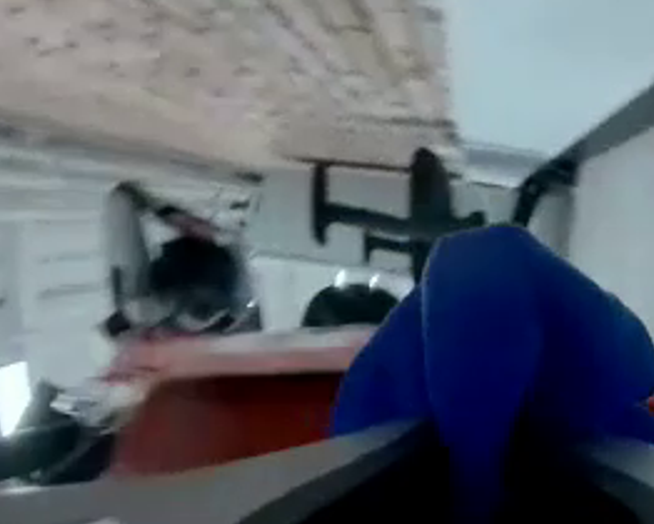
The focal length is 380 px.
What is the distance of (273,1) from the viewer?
1.312 feet

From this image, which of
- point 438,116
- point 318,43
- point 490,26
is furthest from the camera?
point 438,116

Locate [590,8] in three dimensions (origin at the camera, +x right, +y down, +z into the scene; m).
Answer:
(0.204, -0.221, 0.223)

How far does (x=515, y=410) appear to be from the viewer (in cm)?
8.7

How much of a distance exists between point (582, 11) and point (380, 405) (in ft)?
1.136

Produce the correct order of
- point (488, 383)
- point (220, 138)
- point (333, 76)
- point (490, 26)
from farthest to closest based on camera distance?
point (220, 138), point (333, 76), point (490, 26), point (488, 383)

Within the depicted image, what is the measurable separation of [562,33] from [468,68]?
172 millimetres

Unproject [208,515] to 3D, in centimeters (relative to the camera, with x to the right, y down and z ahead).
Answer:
(-2.4, 4.4, 6.4)

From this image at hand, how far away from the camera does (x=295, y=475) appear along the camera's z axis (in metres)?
0.076

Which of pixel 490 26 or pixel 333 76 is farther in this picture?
pixel 333 76

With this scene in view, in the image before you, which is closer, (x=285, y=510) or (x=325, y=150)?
(x=285, y=510)

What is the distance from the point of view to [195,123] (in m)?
1.095

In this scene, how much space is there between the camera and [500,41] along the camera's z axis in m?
0.341

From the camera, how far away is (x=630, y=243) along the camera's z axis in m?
0.523

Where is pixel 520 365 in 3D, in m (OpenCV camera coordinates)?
(0.047, 0.028, 0.086)

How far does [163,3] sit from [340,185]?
1.620m

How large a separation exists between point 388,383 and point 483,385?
0.089 feet

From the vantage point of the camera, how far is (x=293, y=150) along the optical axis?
4.607 feet

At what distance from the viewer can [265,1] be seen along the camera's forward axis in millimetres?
402

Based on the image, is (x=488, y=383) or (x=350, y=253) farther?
(x=350, y=253)

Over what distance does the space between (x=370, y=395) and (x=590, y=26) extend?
1.182 ft

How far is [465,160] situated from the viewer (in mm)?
1047

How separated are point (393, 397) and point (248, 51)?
1.940 ft
